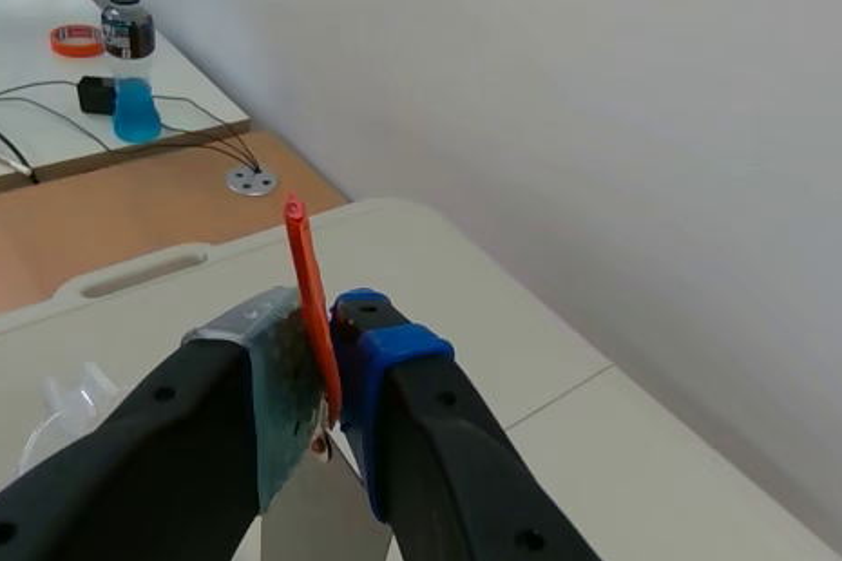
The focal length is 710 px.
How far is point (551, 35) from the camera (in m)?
0.683
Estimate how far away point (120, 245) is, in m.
0.907
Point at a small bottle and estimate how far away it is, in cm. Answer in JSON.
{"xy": [127, 24], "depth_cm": 93.5}
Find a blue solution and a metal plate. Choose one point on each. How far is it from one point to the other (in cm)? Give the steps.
Blue solution: at (136, 114), depth ≈ 105.2 cm
Metal plate: at (245, 181), depth ≈ 104.1 cm
Gap in the image plane ≈ 19.5 cm
Depth gap = 105.2 − 104.1 = 1.1 cm
Straight-line distance = √(gap in the image plane² + depth gap²) = √(19.5² + 1.1²) = 19.5 cm
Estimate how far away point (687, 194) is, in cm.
63.1
